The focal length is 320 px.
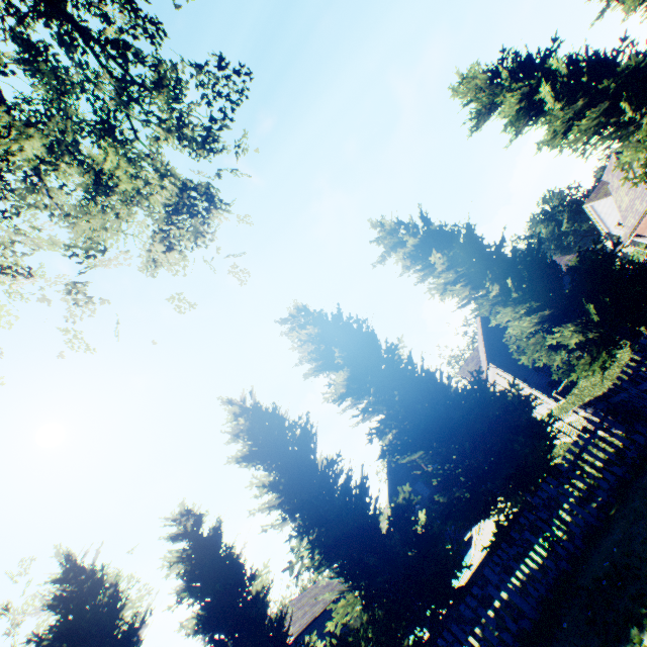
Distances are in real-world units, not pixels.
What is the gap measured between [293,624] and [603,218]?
74.0 m

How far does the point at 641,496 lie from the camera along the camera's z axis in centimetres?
664

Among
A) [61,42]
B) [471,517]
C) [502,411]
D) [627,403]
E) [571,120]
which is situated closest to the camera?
[61,42]

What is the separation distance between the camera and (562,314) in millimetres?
12117

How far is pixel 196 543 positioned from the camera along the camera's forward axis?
1270 centimetres

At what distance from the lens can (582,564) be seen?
7016 mm

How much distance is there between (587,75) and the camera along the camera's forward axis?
1341 cm

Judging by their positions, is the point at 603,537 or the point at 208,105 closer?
the point at 208,105

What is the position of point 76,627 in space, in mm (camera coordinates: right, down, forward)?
(-9503, 11680, 12438)

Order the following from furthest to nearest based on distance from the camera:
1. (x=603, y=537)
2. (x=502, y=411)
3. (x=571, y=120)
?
(x=571, y=120)
(x=502, y=411)
(x=603, y=537)

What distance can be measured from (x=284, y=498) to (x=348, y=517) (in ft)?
10.2

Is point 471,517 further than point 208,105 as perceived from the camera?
Yes

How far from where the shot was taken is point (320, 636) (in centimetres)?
3791

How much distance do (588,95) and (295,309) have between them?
15829mm

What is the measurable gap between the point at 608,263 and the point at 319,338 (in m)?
10.3

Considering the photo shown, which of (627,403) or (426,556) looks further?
(426,556)

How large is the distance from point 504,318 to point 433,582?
892 centimetres

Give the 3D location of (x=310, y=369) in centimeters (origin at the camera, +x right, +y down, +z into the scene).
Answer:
(-57, 209, 1471)

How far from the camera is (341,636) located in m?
9.34

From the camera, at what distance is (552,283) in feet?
41.3

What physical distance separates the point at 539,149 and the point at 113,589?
93.0 ft

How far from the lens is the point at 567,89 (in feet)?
49.0

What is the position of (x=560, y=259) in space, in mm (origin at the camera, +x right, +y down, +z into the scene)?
(33022, -8942, 45062)
